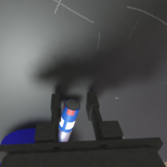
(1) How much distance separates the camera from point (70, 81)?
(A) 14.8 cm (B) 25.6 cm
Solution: A
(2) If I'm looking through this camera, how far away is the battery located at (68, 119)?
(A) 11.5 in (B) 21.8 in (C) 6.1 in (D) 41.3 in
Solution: C
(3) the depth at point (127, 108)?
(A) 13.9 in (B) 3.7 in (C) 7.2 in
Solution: C
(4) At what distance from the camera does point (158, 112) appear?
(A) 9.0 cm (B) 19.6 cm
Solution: B
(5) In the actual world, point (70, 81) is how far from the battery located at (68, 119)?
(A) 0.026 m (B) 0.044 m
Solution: B
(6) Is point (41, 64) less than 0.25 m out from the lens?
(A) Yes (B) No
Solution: A
